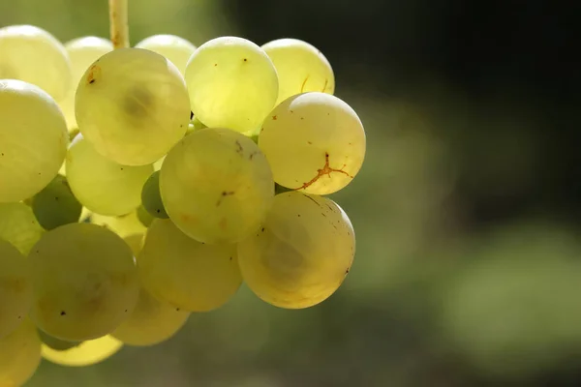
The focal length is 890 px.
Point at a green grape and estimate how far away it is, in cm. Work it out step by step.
Pixel: (132, 105)
Opposite edges: (114, 50), (151, 163)
Span in pixels = sqrt((151 - 114)**2 + (163 - 50)**2) = 119 px
Actual span ~ 1.5 cm
Distance = focal length * actual span / span in pixels = 890 * 1.5 / 119 = 11.2 cm
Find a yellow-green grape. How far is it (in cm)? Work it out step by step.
Pixel: (298, 252)
Opposite edges: (259, 297), (338, 206)
Span in pixels = sqrt((338 - 259)**2 + (297 - 206)**2) = 121 px
Actual span ~ 1.6 cm
Distance = focal length * actual span / span in pixels = 890 * 1.6 / 121 = 11.8 cm
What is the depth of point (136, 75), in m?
0.115
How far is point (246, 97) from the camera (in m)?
0.124
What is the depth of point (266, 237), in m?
0.121
